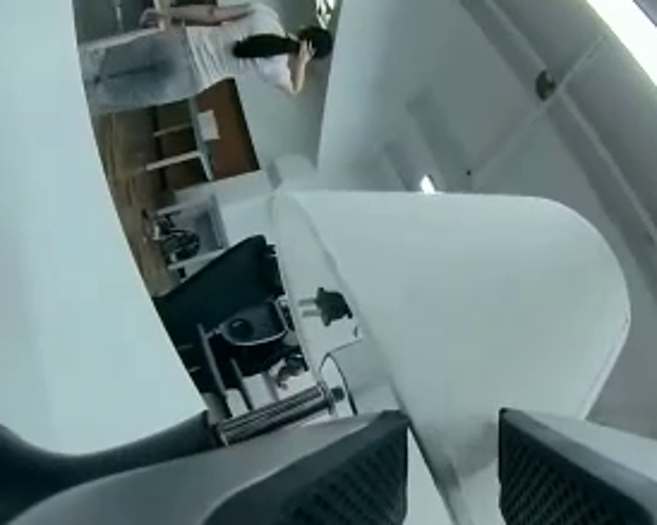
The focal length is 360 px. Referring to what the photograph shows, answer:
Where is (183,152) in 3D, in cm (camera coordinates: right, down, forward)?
(-217.9, -156.0, 533.3)

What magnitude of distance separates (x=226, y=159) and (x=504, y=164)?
12.378ft

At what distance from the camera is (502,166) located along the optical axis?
3.267m

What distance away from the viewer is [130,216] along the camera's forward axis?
335.7 centimetres

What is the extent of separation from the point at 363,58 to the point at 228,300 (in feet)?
10.049

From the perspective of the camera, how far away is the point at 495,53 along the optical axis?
9.431 ft

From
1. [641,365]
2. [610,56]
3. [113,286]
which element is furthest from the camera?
[641,365]

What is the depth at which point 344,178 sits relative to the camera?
5.162 meters

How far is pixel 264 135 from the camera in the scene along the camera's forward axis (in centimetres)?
526.4

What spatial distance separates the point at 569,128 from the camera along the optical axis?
241.5 cm

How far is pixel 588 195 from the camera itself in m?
2.373

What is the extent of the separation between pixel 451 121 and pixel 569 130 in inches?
63.54

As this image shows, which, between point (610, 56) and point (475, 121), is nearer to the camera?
point (610, 56)

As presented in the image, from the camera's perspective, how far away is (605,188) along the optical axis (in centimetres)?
223.6

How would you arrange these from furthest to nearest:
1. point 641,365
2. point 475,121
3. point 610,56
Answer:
1. point 475,121
2. point 641,365
3. point 610,56

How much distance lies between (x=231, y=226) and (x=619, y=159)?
4421mm

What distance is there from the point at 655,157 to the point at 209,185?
4920 millimetres

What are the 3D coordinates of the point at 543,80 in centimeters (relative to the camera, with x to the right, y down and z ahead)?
(131.5, -118.9, 186.2)

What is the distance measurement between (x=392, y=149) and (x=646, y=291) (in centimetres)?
389.0

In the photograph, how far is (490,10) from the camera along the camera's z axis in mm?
2706

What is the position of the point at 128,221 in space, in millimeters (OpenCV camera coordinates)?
(-1790, -330, 3240)

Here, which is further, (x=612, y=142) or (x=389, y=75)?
(x=389, y=75)

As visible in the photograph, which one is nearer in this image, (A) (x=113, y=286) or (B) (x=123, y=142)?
(A) (x=113, y=286)
